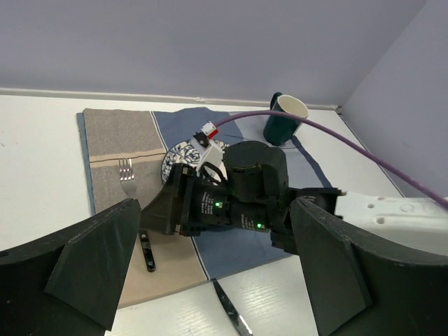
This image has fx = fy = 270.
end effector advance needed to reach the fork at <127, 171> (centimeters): 24.1
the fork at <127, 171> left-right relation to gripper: left
